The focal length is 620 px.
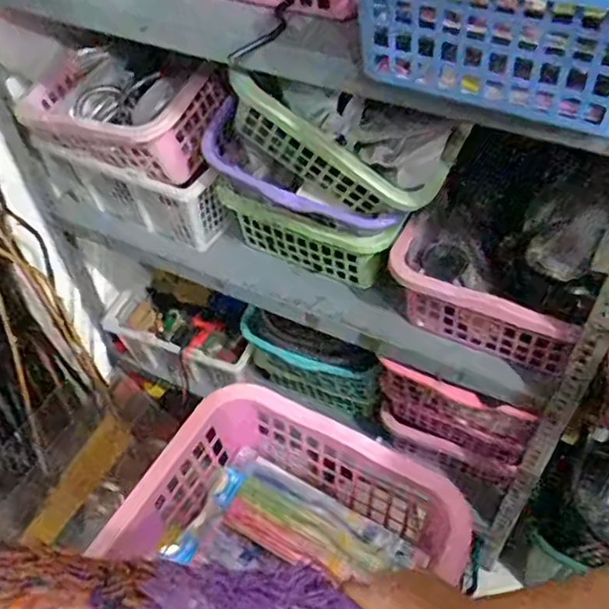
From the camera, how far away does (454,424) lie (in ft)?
3.602

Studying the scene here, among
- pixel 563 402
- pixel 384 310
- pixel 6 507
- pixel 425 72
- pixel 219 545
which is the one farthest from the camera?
pixel 6 507

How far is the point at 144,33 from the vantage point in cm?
73.6

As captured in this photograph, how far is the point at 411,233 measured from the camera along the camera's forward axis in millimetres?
886

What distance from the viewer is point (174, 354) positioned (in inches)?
55.75

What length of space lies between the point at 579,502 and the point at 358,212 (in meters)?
0.632

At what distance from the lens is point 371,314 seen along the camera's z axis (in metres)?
1.001

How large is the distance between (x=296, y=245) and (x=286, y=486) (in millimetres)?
415

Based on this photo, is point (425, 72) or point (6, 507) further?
point (6, 507)

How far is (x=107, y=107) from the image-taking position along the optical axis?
104.4cm

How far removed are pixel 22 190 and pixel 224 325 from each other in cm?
51.6

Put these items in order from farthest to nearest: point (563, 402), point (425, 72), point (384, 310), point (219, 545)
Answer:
point (384, 310), point (563, 402), point (219, 545), point (425, 72)

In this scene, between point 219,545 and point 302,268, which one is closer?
point 219,545

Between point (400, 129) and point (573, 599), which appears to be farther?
point (400, 129)

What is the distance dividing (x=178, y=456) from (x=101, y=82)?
2.157 feet

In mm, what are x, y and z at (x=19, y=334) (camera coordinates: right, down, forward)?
(-505, 50, 1143)

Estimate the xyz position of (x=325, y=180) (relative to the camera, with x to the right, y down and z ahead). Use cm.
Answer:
(3.1, -17.8, 87.8)

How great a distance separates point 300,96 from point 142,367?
953 millimetres

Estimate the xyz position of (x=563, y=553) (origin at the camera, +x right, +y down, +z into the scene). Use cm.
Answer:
(45.4, 43.2, 110.2)

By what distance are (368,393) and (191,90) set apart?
0.642m

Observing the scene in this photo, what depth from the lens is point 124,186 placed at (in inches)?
41.86

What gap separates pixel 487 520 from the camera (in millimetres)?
1259

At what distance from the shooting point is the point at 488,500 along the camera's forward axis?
1.241 m
